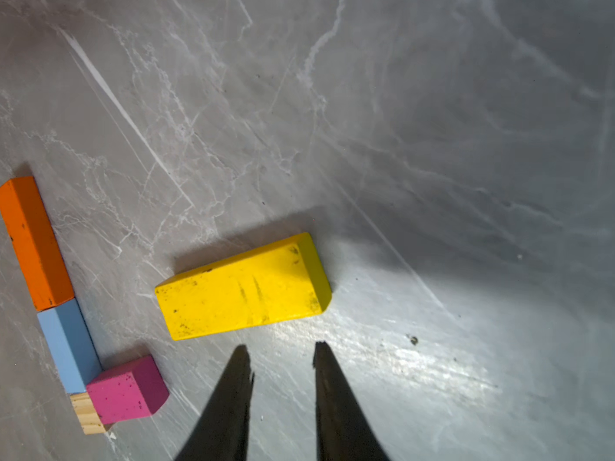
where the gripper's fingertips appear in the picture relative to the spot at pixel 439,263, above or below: Below
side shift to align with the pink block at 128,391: Left: 97 mm
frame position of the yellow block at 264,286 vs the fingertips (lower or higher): Higher
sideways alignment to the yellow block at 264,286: Left: 9 mm
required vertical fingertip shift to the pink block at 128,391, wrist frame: Down: 96 mm
